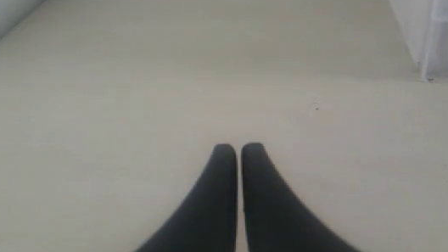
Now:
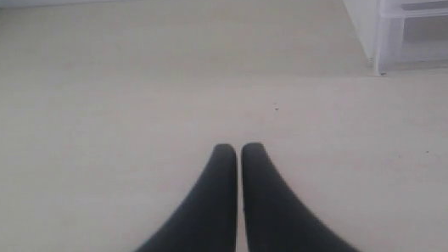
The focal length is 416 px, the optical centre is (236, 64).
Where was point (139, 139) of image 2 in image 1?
[179, 129]
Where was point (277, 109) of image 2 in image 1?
[317, 109]
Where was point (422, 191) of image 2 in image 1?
out of view
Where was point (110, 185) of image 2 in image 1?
[150, 172]
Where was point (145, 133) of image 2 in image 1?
[185, 124]
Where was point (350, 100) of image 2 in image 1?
[393, 104]
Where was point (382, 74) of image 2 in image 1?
[429, 79]
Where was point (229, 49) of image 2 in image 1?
[270, 46]
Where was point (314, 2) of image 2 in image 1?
[358, 2]
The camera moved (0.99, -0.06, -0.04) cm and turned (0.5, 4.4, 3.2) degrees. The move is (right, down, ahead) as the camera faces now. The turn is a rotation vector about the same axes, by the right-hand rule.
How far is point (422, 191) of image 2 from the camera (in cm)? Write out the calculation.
In image 1: out of view, so can't triangulate
Depth by eye ~ 33.2 cm
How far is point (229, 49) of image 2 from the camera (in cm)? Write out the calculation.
In image 1: (270, 46)
Lens distortion: small
Without the rotation = (270, 46) rotated by (-0.5, -4.4, -3.2) degrees = (237, 49)
Shift in x = 237 - 229 = 8 px, too small to triangulate
Depth by eye ~ 54.6 cm
